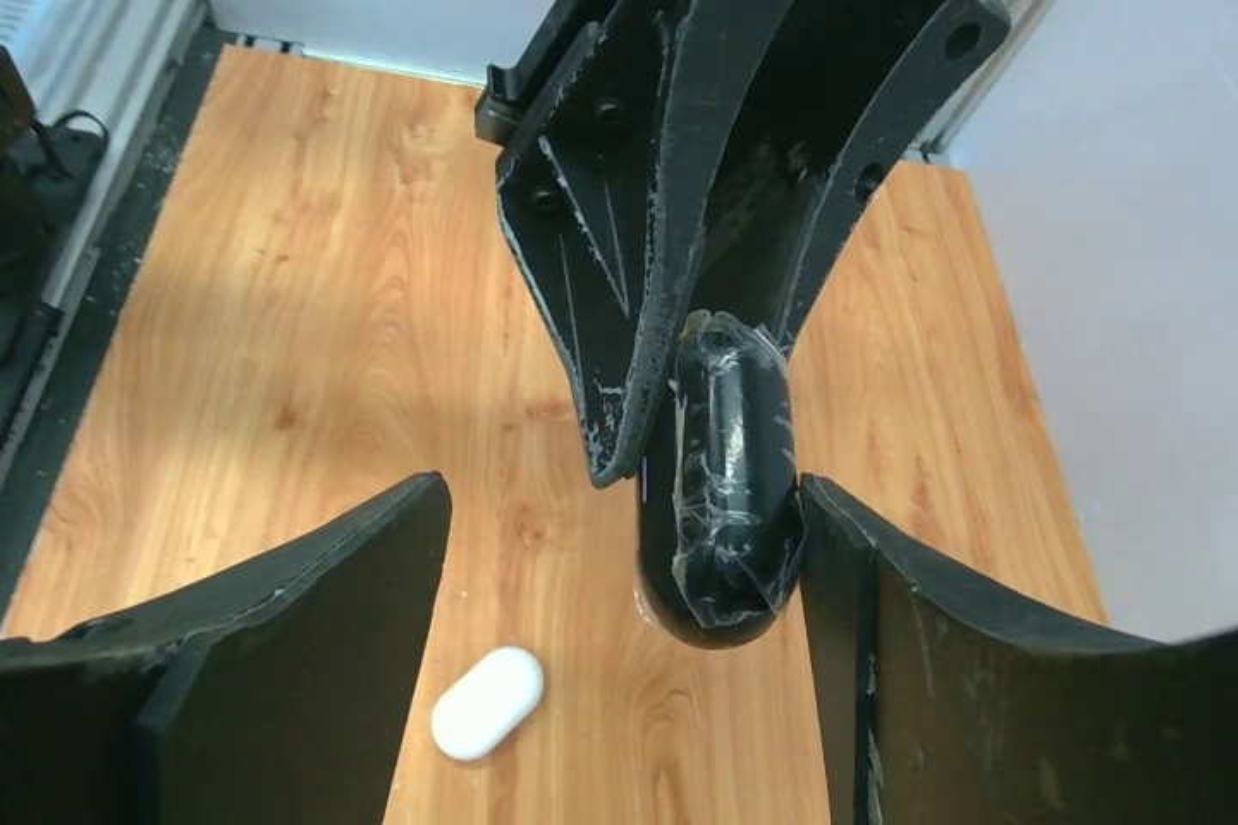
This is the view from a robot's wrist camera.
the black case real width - 32 millimeters.
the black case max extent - 67 millimeters.
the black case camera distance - 136 millimeters.
